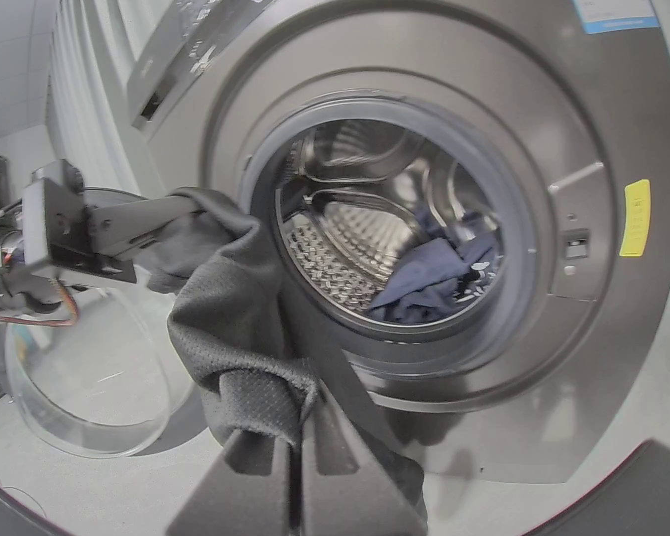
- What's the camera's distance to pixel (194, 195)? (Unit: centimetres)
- 14cm
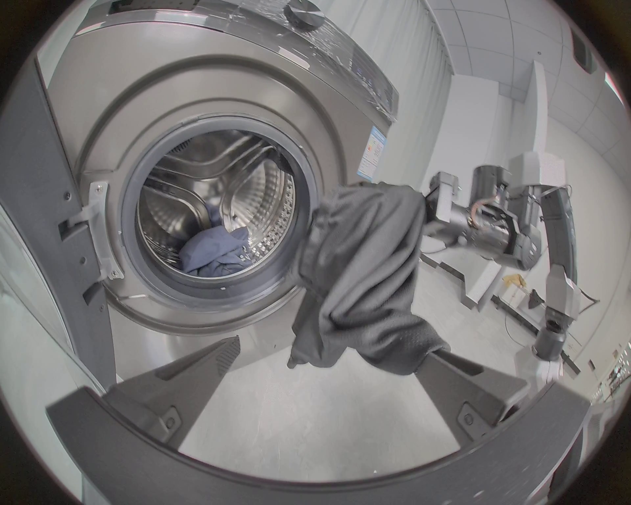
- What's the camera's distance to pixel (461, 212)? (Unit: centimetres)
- 16cm
